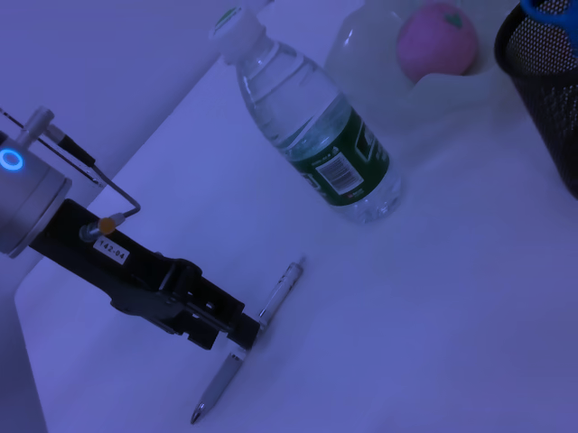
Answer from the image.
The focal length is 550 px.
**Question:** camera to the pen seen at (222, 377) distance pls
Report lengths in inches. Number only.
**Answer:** 15.7

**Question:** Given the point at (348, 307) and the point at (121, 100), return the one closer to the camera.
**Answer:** point at (348, 307)

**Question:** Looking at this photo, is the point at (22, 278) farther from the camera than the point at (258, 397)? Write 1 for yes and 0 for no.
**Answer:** 1

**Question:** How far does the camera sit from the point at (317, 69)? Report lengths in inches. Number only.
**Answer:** 14.0

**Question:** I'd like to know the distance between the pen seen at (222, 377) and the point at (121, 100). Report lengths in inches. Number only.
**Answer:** 22.7

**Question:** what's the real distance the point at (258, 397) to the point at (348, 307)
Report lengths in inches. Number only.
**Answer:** 3.4

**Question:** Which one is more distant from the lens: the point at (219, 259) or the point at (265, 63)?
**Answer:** point at (219, 259)

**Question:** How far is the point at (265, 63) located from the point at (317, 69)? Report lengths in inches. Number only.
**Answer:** 1.4

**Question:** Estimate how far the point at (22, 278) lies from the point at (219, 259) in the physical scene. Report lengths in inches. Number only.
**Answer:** 17.9

